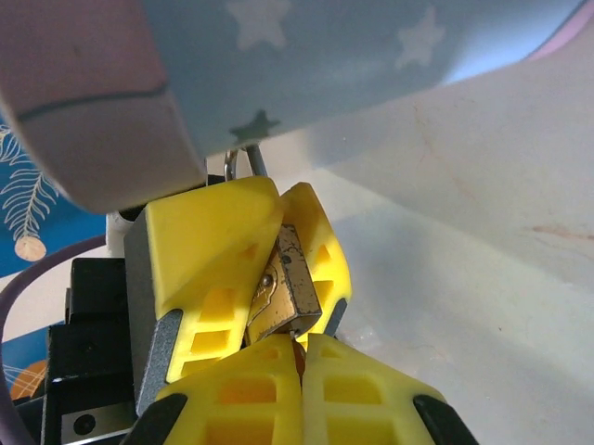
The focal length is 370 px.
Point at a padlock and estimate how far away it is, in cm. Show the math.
Position in the image: (283, 292)
Edge pixels: (261, 281), (320, 304)
Size in pixels = sqrt((320 - 261)^2 + (304 - 281)^2) = 63 px
True size ≈ 1.6 cm
Depth = focal length * true size / size in pixels = 370 * 1.6 / 63 = 9.4 cm
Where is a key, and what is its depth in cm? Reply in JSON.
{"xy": [297, 346], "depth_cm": 8.3}
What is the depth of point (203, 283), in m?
0.084
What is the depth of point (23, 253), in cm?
67.8
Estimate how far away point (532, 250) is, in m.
0.077
